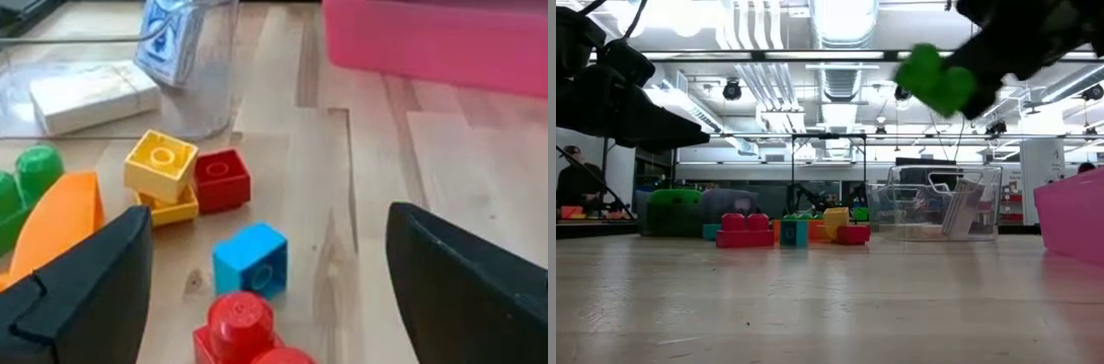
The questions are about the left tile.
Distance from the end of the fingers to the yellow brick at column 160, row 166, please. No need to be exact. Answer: 8 inches in a straight line.
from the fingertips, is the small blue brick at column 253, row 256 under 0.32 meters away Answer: Yes
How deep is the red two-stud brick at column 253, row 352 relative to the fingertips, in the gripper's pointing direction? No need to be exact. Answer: Around 3 inches to go.
